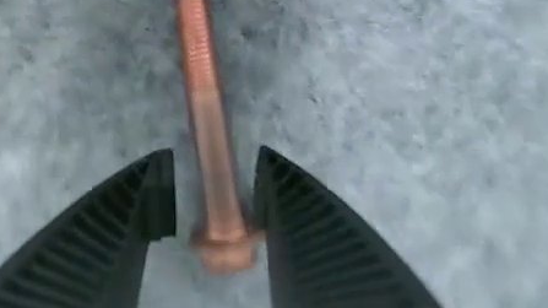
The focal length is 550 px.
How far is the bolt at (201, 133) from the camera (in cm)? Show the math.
Actual size: about 6.7 cm
Opposite edges: (176, 22), (233, 272)
Size in the image = sqrt((233 - 176)^2 + (272 - 22)^2) = 256 px
Depth = focal length * actual size / size in the image = 550 * 6.7 / 256 = 14.4 cm
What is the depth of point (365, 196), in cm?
15.6
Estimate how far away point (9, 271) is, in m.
0.09
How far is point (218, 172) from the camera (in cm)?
14.6
